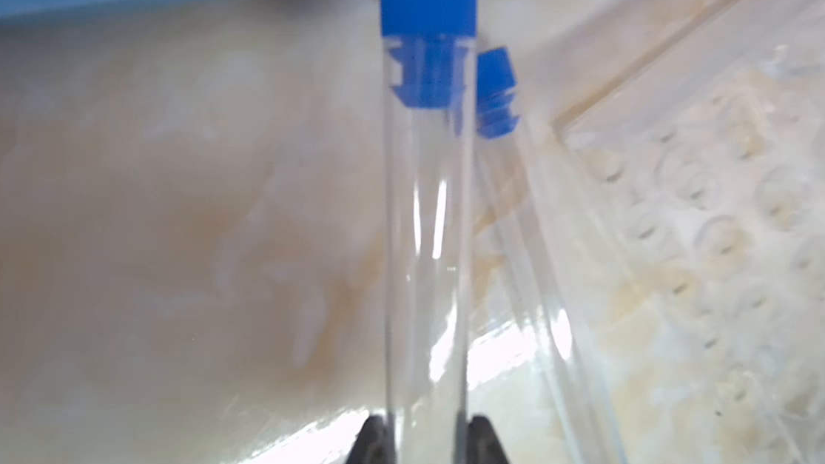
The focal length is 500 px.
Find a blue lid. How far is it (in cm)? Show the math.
Location: (497, 122)
Opposite edges: (493, 49), (498, 136)
Size in pixels = √((498 − 493)² + (136 − 49)²) = 87 px
Physical size ≈ 2.2 cm
Distance from the camera = focal length × physical size ÷ size in pixels = 500 × 2.2 ÷ 87 = 12.6 cm
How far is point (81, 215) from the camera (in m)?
0.123
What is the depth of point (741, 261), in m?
0.151
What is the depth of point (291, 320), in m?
0.131
